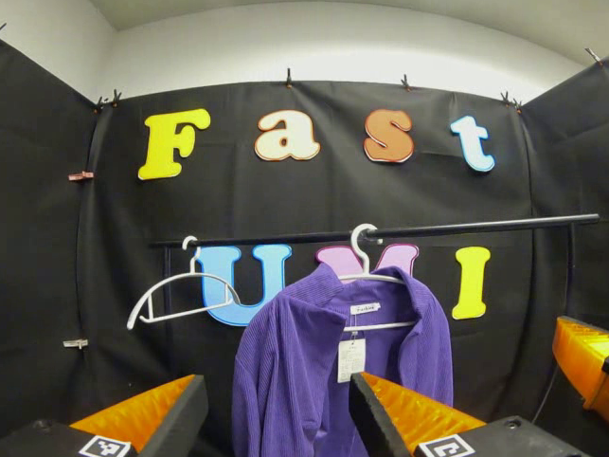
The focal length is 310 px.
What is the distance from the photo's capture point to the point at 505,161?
1.081m

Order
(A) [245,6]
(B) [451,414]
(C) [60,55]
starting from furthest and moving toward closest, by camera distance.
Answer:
(A) [245,6]
(C) [60,55]
(B) [451,414]

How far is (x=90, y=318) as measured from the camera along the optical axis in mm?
901

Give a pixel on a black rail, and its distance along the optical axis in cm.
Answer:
[394,232], 49.9 cm

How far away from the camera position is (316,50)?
1267mm

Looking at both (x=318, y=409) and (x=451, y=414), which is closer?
(x=451, y=414)

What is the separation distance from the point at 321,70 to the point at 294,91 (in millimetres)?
196

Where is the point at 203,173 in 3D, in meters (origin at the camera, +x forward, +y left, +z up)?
(1.044, 0.367, 0.228)

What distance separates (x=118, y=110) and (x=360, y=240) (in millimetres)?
1235

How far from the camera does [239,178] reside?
105.2cm

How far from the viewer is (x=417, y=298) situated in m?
0.493

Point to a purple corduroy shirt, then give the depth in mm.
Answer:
(297, 392), 426 mm

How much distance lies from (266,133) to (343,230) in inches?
19.69

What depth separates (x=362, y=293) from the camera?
532mm

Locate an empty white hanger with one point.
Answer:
(179,293)

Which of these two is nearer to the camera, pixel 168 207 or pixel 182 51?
pixel 168 207

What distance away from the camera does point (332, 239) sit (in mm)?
539

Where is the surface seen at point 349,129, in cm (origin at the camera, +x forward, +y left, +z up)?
(110.9, -17.7, 43.4)

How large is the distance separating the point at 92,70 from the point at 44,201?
1239 mm

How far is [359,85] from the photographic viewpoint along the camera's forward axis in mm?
1135
